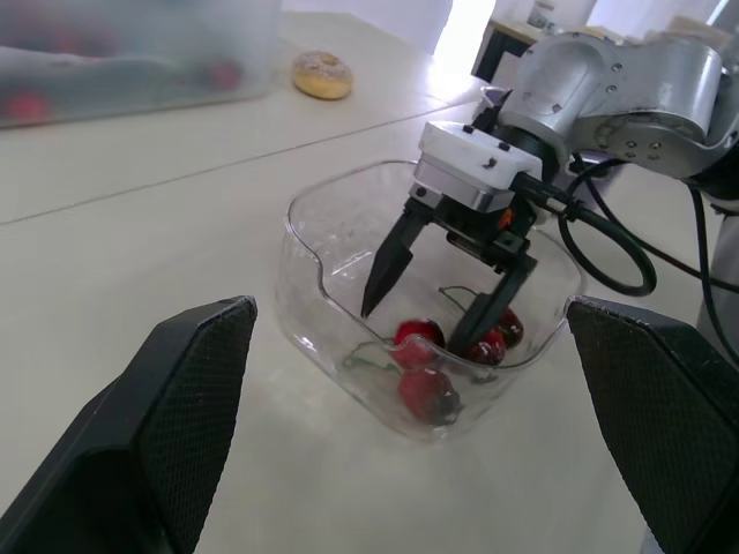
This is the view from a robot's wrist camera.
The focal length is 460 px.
> Scanned at equal distance, which of the red cherry seen at (427, 391) or the doughnut would fill more pixels of a time-of-flight sensor's image?
Options: the red cherry | the doughnut
the doughnut
> After applying np.flipud to the image, which would appear higher, the doughnut or the red cherry seen at (427, 391)?
Options: the doughnut | the red cherry
the red cherry
> A slot cut to match the width of the red cherry seen at (427, 391) is used for the doughnut. Is the slot too wide or too narrow for it?
Options: too narrow | too wide
too narrow
